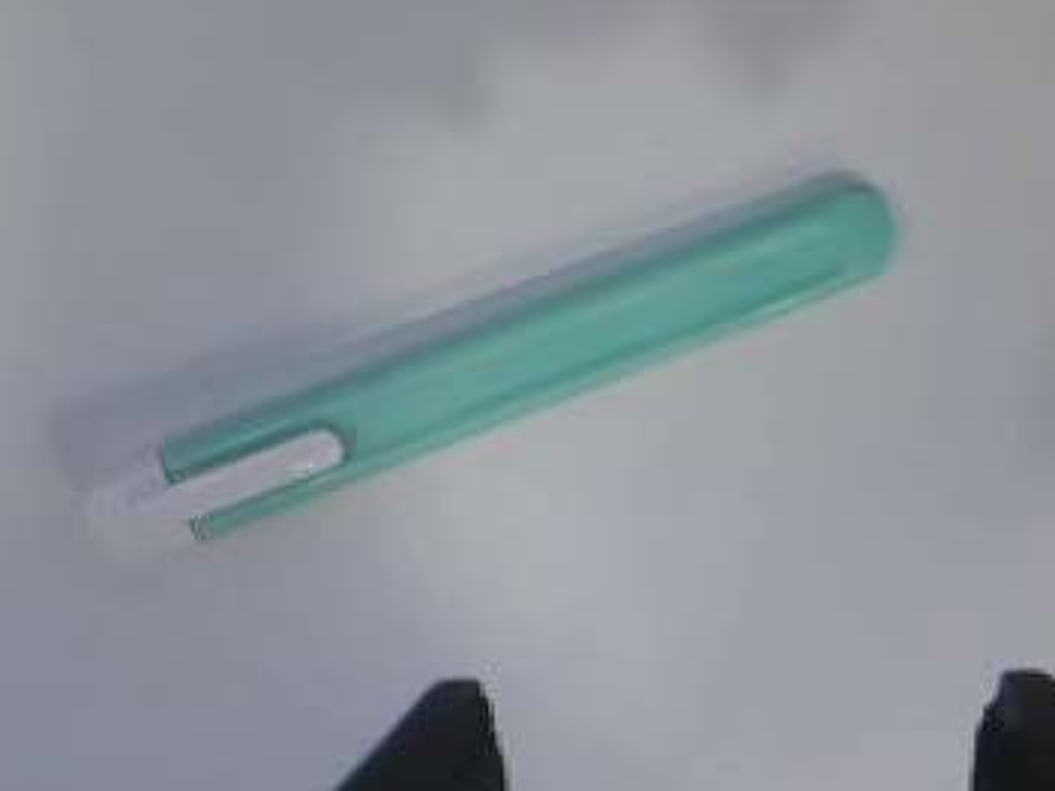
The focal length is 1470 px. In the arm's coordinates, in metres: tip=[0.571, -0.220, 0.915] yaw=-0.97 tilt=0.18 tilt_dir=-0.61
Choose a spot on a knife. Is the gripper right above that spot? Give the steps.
Knife: pixel (505, 358)
Spot straight below the gripper: (590, 316)
Gap right in the picture: about -0.013 m
Gap up in the picture: about -0.005 m
Picture right, in the arm's axes = (cos(yaw), sin(yaw)) = (cos(-0.97), sin(-0.97)) = (0.565, -0.825)
Picture up, in the arm's axes = (-sin(yaw), cos(yaw)) = (0.825, 0.565)
Move = gap right * picture right + gap up * picture up = -0.013 * (0.565, -0.825) + (-0.005) * (0.825, 0.565) = (-0.011, 0.008) m
Target = tip + move = (0.571, -0.220) + (-0.011, 0.008) = (0.560, -0.212) m
Length of the move = sqrt((-0.011)^2 + 0.008^2) = 0.014 m
Lined up (within 0.02 m)? 0.014 < 0.02, so yes
